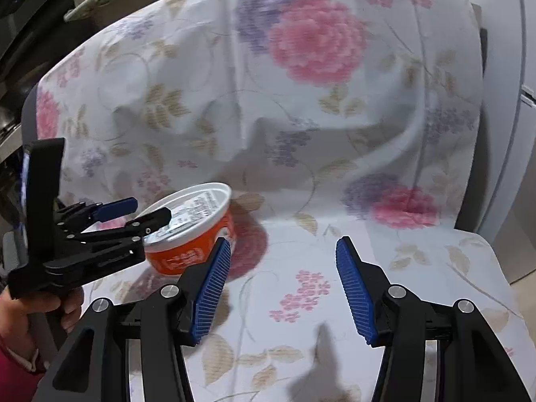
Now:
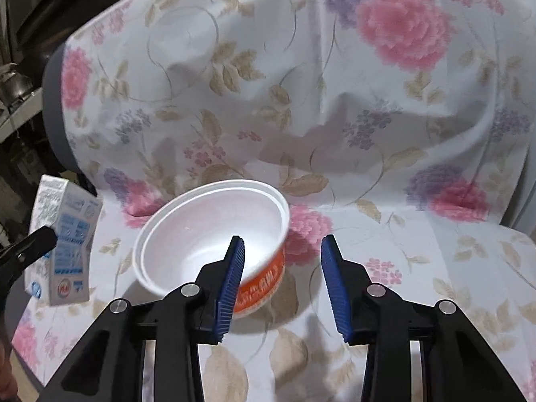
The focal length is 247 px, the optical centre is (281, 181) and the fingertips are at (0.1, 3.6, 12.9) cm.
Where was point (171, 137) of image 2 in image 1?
[124, 170]
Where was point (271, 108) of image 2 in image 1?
[199, 139]
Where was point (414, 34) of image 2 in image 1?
[327, 48]
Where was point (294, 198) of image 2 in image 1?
[235, 216]
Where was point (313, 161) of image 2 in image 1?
[247, 181]
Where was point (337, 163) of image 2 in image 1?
[270, 180]
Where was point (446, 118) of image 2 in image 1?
[368, 128]
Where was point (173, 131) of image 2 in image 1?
[125, 165]
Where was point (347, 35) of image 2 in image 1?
[260, 61]
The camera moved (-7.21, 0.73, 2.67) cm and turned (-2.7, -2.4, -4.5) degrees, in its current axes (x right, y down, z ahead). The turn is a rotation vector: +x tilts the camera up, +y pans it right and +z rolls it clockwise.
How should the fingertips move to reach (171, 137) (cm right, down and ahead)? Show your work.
In image 1: (124, 170)
Lens distortion: too large to triangulate
Depth ≈ 29.0 cm
Right of the camera ≈ -14.0 cm
Down from the camera ≈ -5.6 cm
From the fingertips = (right, down, depth) − fingertips = (-14.0, -5.6, 29.0) − (0.1, 3.6, 12.9) = (-14.1, -9.2, 16.1) cm
Would closing now pinch that exact spot? no
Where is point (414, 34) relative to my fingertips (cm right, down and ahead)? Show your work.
In image 1: (327, 48)
Lens distortion: too large to triangulate
Depth ≈ 20.2 cm
Right of the camera ≈ 14.3 cm
Down from the camera ≈ -15.8 cm
From the fingertips = (right, down, depth) − fingertips = (14.3, -15.8, 20.2) − (0.1, 3.6, 12.9) = (14.2, -19.4, 7.3) cm
Would closing now pinch that exact spot? no
